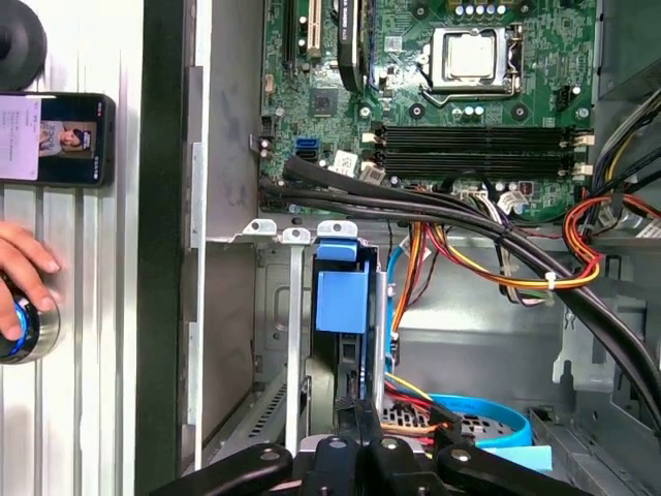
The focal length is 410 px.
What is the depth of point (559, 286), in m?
0.221
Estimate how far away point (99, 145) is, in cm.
34.6
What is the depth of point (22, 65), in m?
0.359
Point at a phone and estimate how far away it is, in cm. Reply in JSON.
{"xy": [56, 134], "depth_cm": 35.1}
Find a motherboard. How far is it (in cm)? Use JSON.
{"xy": [437, 95], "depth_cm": 31.0}
